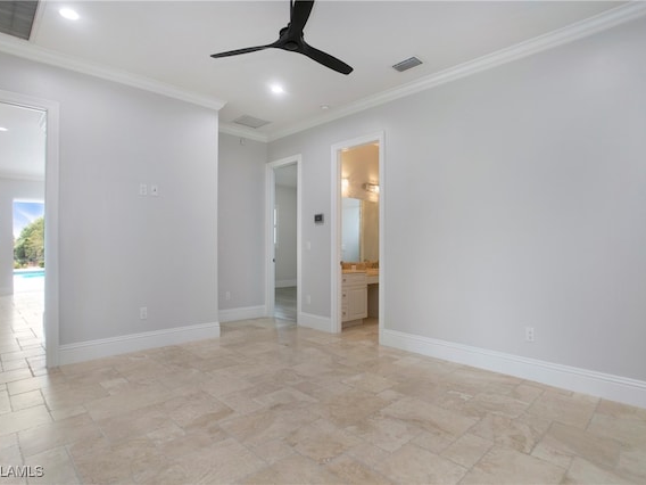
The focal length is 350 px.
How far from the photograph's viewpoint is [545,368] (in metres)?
3.02

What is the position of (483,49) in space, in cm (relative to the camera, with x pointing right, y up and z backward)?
(150, 179, -321)

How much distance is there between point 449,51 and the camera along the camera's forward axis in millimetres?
3262

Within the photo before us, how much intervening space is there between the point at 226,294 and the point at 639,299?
4.91m

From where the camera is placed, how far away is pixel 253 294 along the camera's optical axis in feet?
19.1

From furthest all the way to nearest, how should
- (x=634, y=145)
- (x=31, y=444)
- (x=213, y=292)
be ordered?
(x=213, y=292) → (x=634, y=145) → (x=31, y=444)

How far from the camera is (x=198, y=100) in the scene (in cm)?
443

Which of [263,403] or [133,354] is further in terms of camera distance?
[133,354]

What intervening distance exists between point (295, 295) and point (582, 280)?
6.58 meters

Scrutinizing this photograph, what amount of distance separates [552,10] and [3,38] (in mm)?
4647

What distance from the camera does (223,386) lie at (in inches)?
118

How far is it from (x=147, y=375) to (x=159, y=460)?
1.50 m

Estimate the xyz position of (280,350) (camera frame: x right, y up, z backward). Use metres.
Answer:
(-0.49, -1.25, -4.06)

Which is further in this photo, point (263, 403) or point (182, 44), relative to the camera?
point (182, 44)

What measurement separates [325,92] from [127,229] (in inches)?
110

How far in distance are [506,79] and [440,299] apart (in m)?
2.27

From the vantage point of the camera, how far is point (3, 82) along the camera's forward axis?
10.7 ft

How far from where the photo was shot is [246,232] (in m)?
5.75

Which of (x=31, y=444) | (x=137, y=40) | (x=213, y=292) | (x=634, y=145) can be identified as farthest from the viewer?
(x=213, y=292)

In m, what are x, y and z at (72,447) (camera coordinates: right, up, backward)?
(-1.49, -1.22, -2.09)

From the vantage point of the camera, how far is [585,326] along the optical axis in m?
2.82

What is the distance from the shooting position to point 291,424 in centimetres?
236

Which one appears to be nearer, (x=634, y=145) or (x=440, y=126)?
(x=634, y=145)
